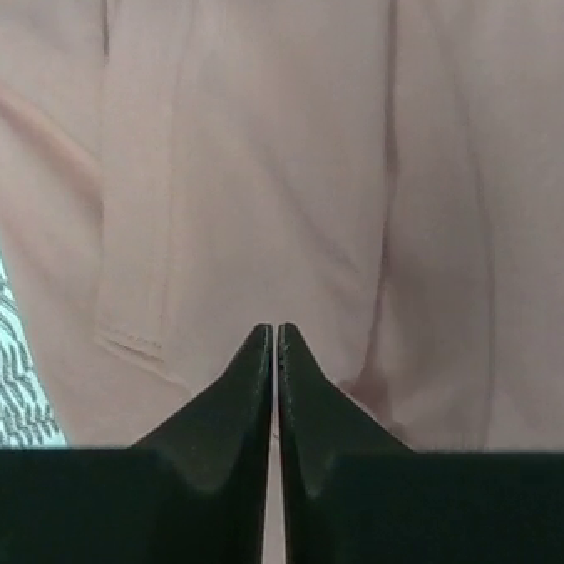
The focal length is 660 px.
At what distance from the camera does the pink fabric at column 377, row 119 appear?
=> The depth is 0.218 metres.
Looking at the image, how far left or right of the fingertips is the pink fabric at column 377, row 119?
=> Approximately 0.033 metres right.
